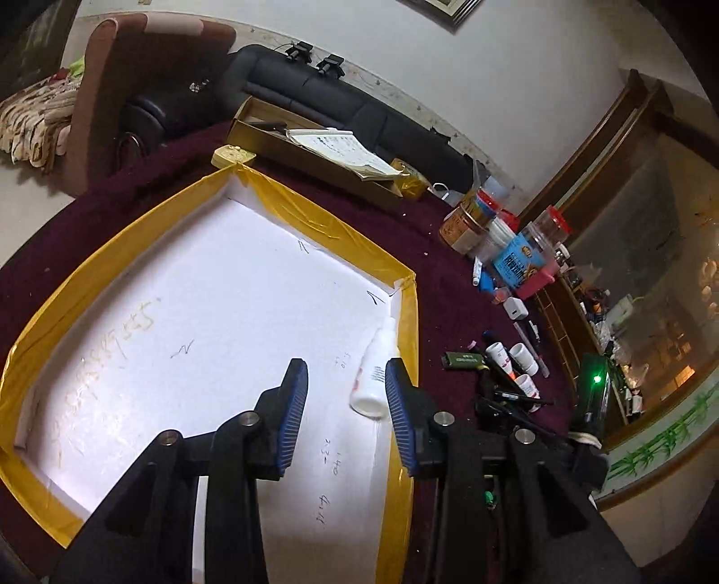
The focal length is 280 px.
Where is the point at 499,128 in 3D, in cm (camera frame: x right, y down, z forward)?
(99.7, -108.6, 135.9)

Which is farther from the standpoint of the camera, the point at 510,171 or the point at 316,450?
the point at 510,171

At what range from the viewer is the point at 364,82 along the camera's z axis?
50.48 inches

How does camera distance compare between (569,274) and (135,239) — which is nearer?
(135,239)

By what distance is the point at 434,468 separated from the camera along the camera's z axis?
0.215ft

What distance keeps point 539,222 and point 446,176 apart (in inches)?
43.78

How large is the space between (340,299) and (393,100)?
162.4 centimetres

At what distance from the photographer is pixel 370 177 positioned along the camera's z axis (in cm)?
38.9

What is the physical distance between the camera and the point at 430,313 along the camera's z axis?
345 mm

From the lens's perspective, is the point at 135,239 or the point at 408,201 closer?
the point at 135,239

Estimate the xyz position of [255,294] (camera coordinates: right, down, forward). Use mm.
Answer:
(-71, -1, 211)

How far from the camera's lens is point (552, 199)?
4.450 ft

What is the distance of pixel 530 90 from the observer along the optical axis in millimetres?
1113

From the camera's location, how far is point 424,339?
30.2 cm

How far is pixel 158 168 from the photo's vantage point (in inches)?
8.86

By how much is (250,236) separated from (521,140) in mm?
1973

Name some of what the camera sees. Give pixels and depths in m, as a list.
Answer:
- yellow-taped tray (323, 224): 0.276 m
- white spray bottle (376, 375): 0.195 m
- long cardboard box (313, 157): 0.357 m

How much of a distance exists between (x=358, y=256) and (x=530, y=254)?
44.3cm
